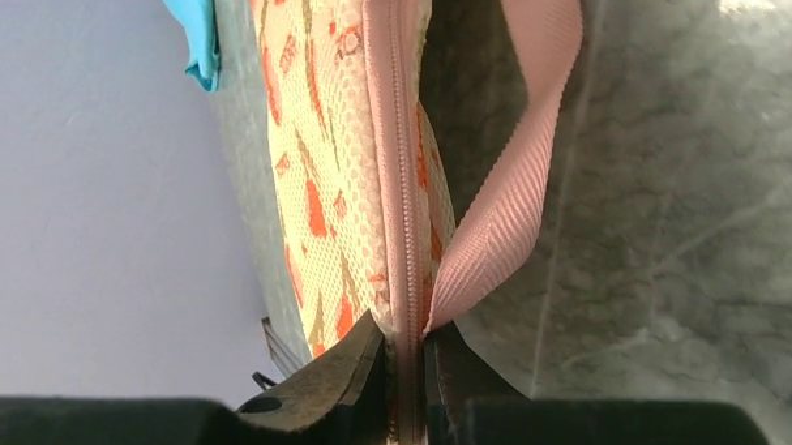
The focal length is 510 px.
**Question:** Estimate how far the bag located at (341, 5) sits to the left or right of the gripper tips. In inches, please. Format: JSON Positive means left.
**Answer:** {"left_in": 0.6}

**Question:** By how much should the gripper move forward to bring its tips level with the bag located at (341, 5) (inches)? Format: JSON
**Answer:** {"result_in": 1.6}

